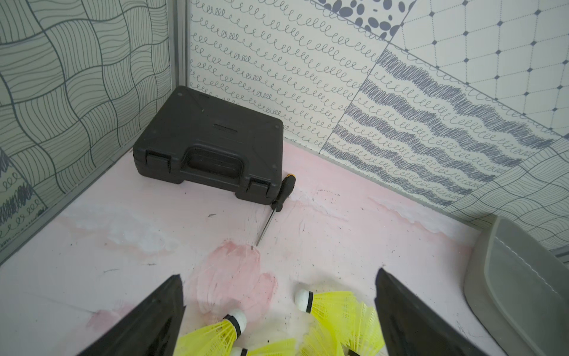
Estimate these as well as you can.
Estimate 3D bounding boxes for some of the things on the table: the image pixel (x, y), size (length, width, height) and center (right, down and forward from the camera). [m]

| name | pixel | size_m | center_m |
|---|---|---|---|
| black plastic tool case | [196, 136] | [0.221, 0.174, 0.066] | [-0.120, -0.052, 0.376] |

